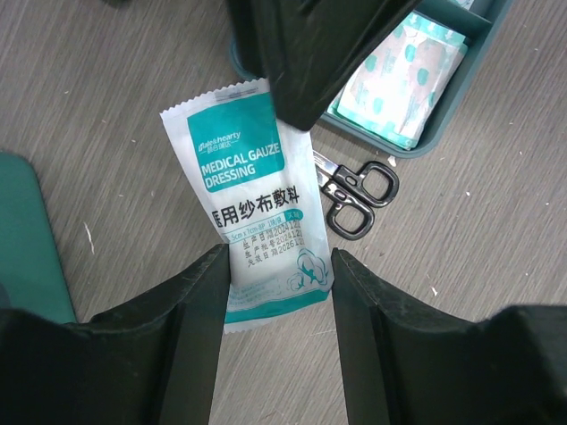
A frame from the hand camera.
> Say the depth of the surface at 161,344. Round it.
It's roughly 0.07 m from the lens.
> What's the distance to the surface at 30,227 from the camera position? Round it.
The surface at 30,227 sits about 0.25 m away.
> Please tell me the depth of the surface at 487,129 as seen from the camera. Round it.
Somewhere near 0.26 m.
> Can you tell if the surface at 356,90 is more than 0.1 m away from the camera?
yes
